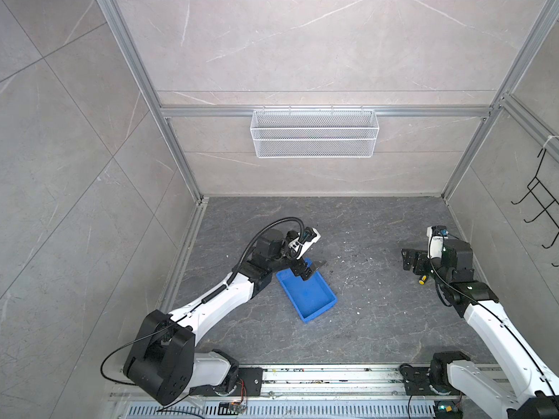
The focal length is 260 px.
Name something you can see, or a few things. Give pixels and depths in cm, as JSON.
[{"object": "white wire mesh basket", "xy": [271, 138], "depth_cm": 95.9}]
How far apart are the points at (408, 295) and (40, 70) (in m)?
1.152
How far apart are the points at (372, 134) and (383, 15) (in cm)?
33.1
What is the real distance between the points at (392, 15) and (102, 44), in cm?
80.3
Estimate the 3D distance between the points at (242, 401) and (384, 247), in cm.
70.9
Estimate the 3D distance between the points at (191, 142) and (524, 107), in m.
1.184
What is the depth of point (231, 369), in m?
0.660
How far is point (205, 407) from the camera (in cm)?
71.7
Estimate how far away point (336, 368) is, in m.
0.784
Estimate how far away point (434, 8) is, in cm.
73.2
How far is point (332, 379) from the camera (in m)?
0.763
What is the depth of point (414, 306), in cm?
89.9
